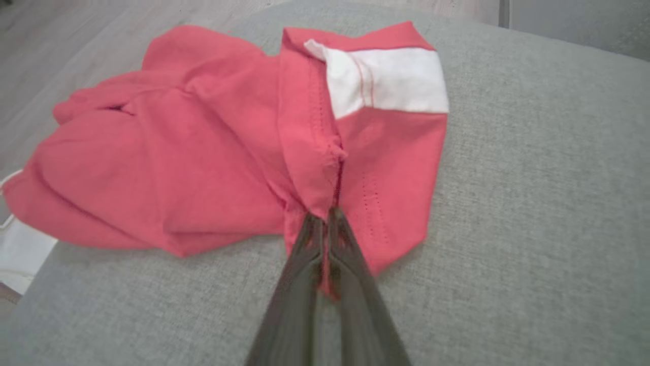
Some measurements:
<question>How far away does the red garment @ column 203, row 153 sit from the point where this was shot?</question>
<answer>11 centimetres.</answer>
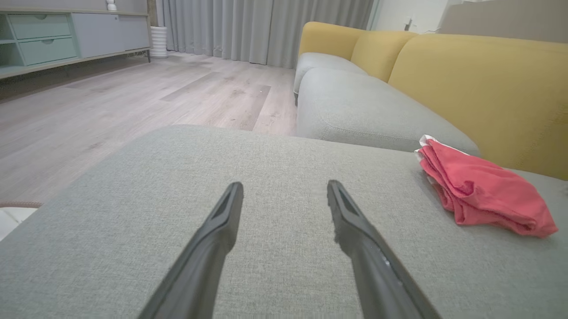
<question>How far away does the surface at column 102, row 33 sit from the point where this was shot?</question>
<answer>178 centimetres.</answer>
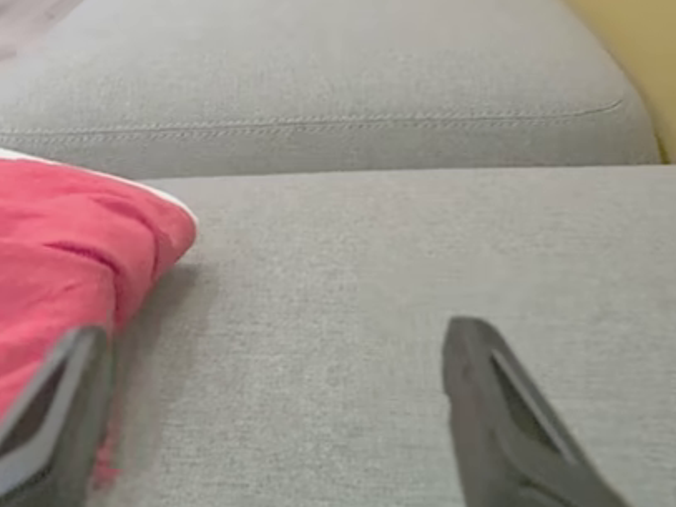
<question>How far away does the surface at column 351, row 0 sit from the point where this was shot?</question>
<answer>77 centimetres.</answer>
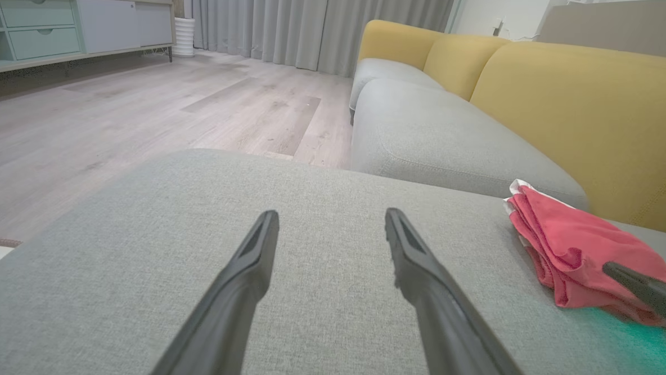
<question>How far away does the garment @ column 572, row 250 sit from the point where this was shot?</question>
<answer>26 centimetres.</answer>
